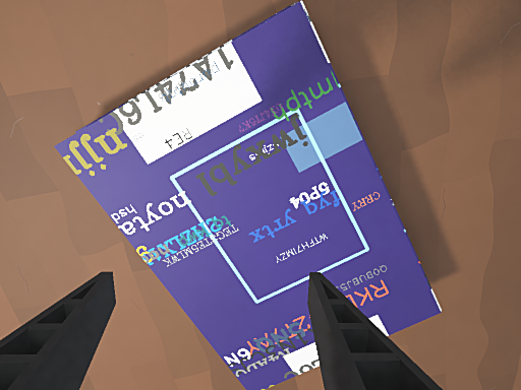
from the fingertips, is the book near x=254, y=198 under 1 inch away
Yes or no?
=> No.
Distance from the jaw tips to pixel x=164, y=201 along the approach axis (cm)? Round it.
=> 8 centimetres.
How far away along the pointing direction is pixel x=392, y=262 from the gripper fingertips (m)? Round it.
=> 0.08 metres.
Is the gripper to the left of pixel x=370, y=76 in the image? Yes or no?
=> Yes.
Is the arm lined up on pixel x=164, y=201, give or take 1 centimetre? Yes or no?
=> No.
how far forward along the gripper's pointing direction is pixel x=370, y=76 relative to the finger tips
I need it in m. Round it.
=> 0.10 metres.
